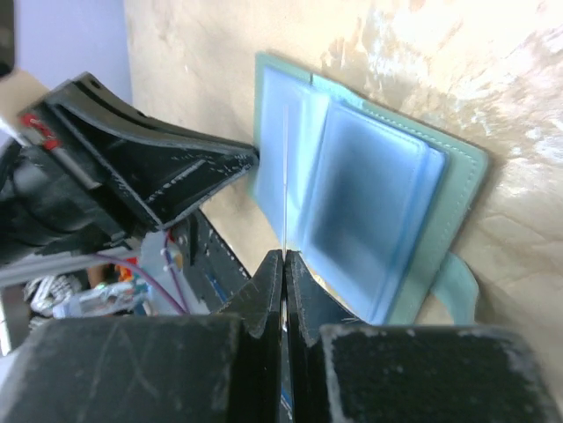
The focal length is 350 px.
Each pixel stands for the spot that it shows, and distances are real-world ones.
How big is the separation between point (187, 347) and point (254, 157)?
21.6 centimetres

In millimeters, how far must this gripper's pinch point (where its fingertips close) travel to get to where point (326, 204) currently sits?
52

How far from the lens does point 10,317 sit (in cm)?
117.5

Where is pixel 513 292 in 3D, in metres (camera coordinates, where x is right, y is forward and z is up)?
(0.078, 0.119, -0.026)

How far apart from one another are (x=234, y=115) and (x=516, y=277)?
0.221m

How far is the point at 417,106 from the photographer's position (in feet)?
0.447

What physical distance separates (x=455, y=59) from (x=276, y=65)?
0.385 ft

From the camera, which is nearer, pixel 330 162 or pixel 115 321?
pixel 115 321

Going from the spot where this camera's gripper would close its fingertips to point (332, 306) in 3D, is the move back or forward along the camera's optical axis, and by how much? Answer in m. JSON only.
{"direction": "back", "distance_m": 0.062}

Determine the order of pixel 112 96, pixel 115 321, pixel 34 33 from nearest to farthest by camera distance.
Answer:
pixel 115 321 < pixel 112 96 < pixel 34 33

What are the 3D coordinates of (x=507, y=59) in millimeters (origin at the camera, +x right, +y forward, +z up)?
(68, 107, 49)

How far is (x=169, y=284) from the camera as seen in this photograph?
1.921ft

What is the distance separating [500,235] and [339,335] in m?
0.110

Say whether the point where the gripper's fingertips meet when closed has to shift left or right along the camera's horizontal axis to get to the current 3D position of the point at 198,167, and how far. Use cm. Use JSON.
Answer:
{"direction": "left", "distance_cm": 5.9}

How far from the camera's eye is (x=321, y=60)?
177 millimetres

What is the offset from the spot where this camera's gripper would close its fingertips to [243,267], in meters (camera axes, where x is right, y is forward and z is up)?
(-0.040, 0.170, -0.029)

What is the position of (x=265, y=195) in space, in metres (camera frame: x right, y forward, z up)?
(-0.017, 0.251, 0.016)

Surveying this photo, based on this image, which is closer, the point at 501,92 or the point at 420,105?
the point at 501,92

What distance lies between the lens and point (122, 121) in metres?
0.207

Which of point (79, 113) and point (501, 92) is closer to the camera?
point (501, 92)

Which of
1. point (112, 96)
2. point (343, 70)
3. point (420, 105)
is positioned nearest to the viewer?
point (420, 105)

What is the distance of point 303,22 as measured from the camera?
0.183m

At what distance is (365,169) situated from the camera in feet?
0.528

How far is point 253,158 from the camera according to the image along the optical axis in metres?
0.240

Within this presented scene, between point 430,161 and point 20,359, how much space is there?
13.3 cm

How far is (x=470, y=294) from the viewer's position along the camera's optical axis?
0.430ft

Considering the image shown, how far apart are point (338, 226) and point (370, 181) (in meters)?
0.035
